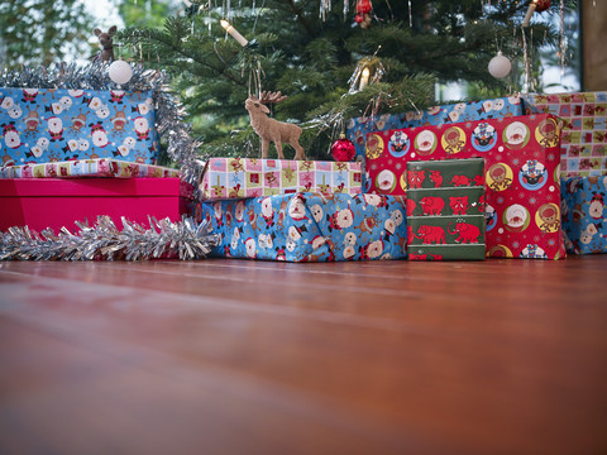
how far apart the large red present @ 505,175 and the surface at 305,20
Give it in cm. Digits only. 58.3
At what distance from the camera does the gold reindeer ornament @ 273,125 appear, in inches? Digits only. 56.9
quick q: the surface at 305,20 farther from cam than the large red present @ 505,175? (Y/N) Y
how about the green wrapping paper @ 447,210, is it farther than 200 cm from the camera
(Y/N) N
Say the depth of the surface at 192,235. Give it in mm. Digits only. 1339
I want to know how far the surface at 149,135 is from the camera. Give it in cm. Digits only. 165.2
